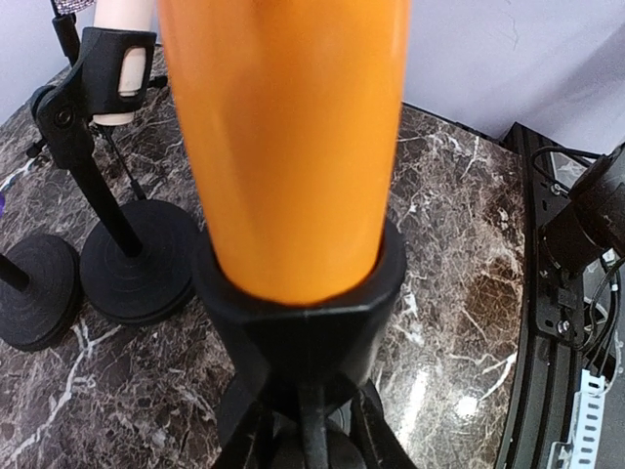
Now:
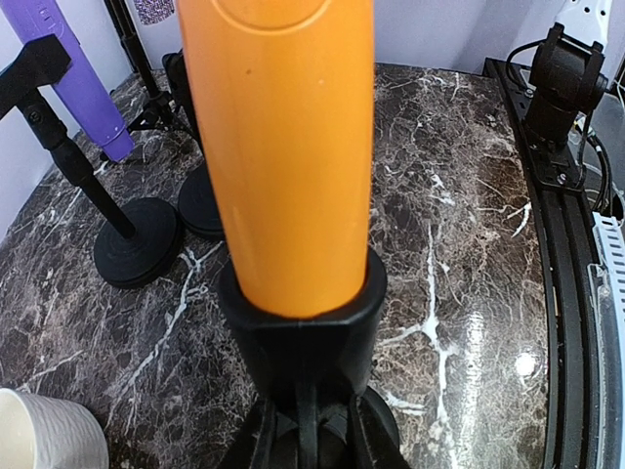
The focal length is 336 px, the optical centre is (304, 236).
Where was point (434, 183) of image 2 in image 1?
[406, 307]
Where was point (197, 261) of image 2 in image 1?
[90, 343]
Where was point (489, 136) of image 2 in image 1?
[495, 243]
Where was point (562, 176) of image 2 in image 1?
[564, 324]
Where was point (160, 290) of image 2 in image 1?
[48, 365]
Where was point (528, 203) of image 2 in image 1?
[514, 354]
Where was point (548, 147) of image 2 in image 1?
[560, 276]
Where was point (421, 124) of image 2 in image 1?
[414, 208]
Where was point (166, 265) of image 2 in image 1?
[58, 335]
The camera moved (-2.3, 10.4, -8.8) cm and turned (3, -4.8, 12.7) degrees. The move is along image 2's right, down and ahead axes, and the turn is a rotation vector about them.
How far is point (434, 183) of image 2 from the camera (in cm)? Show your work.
Match in image 1: (406, 307)
Lens distortion: too large to triangulate
Depth by eye ≈ 33.2 cm
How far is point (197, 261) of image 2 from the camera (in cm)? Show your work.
Match in image 1: (90, 343)
Lens distortion: too large to triangulate
Depth by eye ≈ 31.2 cm
